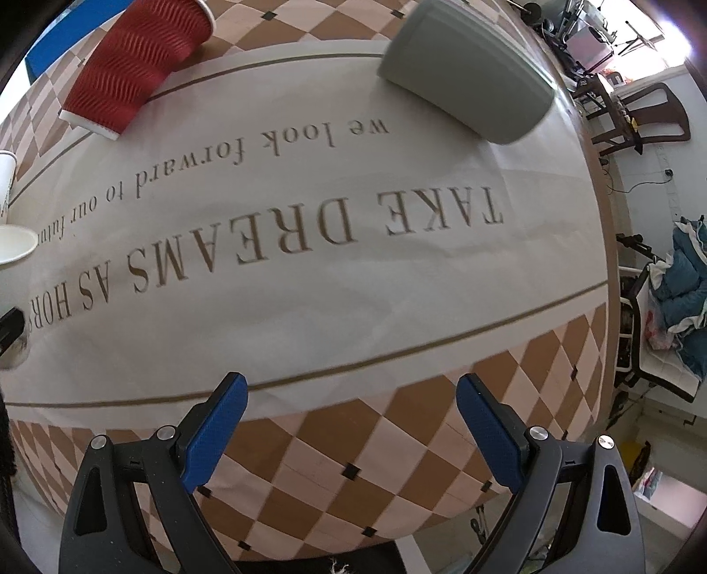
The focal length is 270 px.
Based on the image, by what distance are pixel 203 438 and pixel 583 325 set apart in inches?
13.11

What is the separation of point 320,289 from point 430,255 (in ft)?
0.253

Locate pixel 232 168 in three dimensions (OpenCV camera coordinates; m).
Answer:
(-0.078, -0.086, 0.152)

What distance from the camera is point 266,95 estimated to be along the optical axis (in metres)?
0.149

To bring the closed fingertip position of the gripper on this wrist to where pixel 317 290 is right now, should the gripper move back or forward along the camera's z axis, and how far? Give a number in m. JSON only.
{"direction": "forward", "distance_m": 0.038}

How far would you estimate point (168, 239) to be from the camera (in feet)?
0.486

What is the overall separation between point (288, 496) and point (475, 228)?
25.6 cm

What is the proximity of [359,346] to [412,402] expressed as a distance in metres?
0.060

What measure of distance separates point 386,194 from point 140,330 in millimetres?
196

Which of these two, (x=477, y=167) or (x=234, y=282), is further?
(x=477, y=167)

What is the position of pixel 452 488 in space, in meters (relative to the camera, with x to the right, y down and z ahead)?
(0.096, 0.179, 0.200)

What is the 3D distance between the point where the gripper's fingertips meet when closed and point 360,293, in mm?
59

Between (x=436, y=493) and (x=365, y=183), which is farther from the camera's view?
(x=436, y=493)

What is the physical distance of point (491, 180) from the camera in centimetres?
18.2

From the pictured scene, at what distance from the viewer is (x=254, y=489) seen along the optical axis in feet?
0.556

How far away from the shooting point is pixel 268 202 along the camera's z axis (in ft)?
0.518

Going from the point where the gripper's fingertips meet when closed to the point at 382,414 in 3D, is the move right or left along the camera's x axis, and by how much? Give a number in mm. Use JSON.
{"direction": "right", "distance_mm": 21}

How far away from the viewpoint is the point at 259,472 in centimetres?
17.0

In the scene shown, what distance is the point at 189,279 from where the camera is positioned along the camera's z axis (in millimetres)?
153

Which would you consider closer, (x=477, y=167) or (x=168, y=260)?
(x=168, y=260)

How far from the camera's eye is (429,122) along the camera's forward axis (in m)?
0.170

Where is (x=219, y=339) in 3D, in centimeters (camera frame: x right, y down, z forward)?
(-8.5, 2.6, 15.9)

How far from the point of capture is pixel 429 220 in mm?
175

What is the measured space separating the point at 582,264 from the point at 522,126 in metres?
0.171

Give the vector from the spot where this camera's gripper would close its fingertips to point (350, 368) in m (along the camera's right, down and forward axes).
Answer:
(-0.002, 0.008, 0.045)
